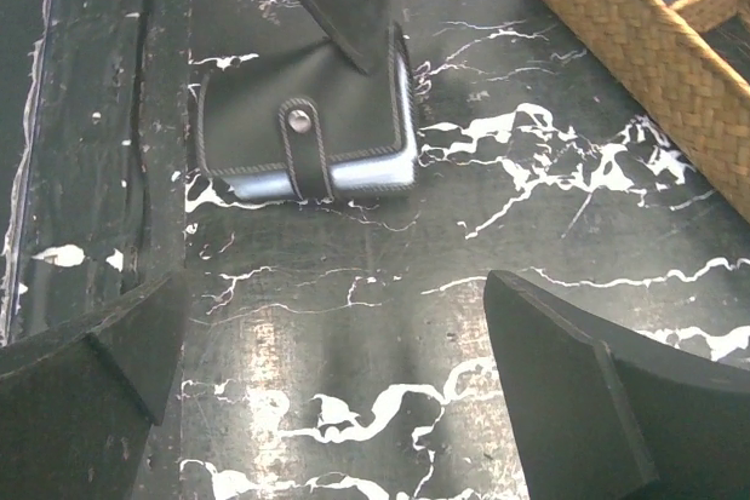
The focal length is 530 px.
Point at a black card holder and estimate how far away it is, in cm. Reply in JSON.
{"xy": [304, 121], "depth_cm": 24.9}
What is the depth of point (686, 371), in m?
0.071
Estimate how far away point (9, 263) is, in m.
0.301
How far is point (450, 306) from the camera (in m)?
0.275
